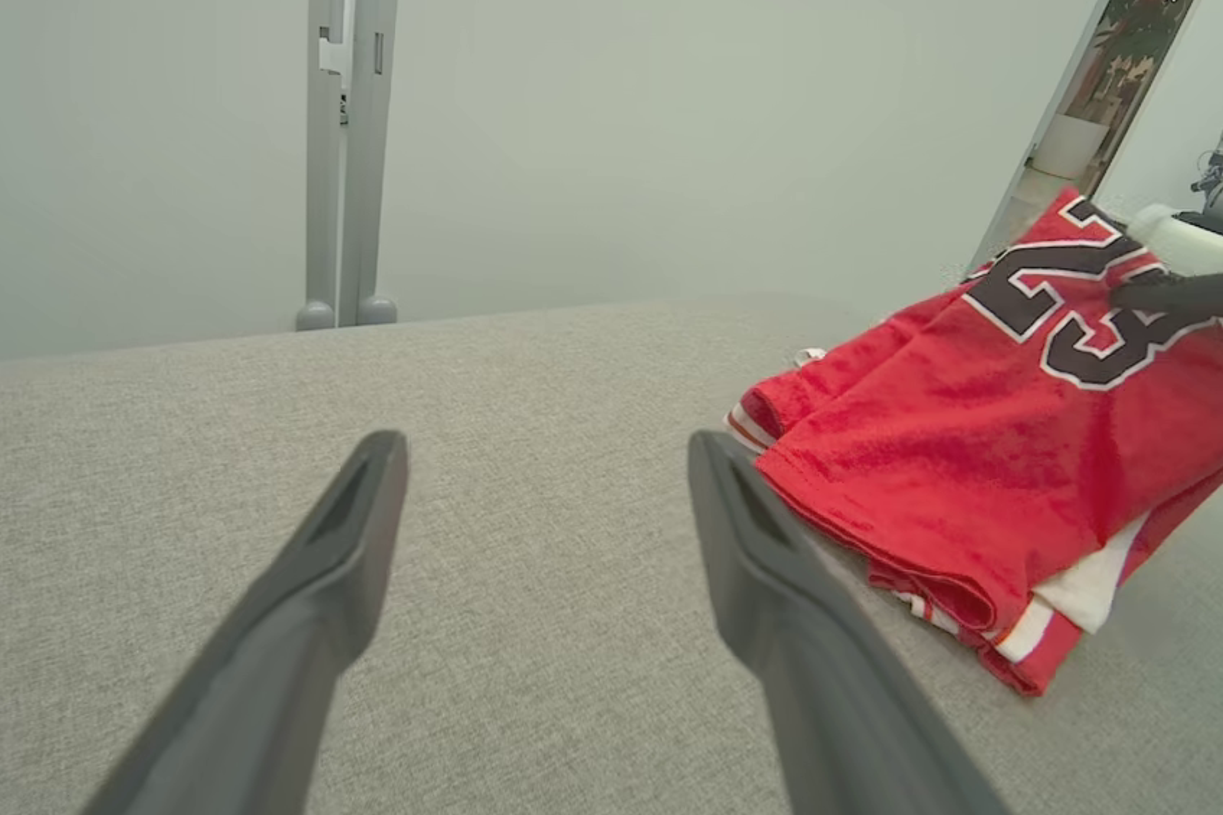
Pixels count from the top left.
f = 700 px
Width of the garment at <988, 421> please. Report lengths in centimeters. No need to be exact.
19 cm or so.

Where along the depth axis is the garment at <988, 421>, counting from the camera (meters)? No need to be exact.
0.32 m or so.

